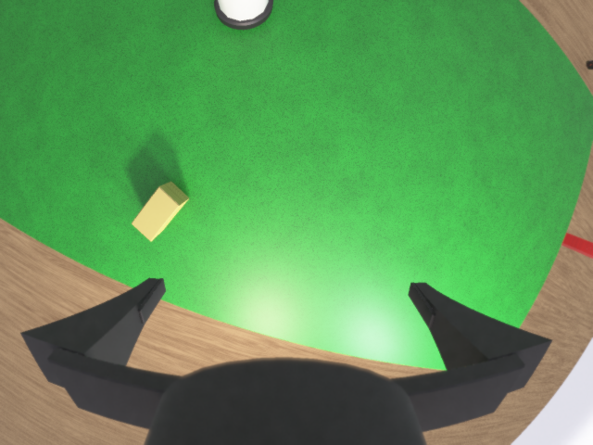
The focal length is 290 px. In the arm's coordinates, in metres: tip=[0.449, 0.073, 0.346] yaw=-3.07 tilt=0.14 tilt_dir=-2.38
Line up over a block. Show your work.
Block: pixel (159, 209)
Going straight down, the gripper lands at: (265, 185)
Offset right in the picture ≈ -0.147 m
Offset up in the picture ≈ -0.025 m
Picture right, in the arm's axes = (cos(yaw), sin(yaw)) = (cos(-3.07), sin(-3.07)) = (-0.997, -0.072)
Picture up, in the arm's axes = (-sin(yaw), cos(yaw)) = (0.072, -0.997)
Move = offset right · picture right + offset up · picture up = -0.147 · (-0.997, -0.072) + (-0.025) · (0.072, -0.997) = (0.145, 0.036) m
New position = tip + move = (0.449, 0.073) + (0.145, 0.036) = (0.594, 0.109) m
Distance to move = √(0.145² + 0.036²) = 0.149 m
Lined up before the move (within 0.02 m)? 0.149 ≥ 0.02, so no
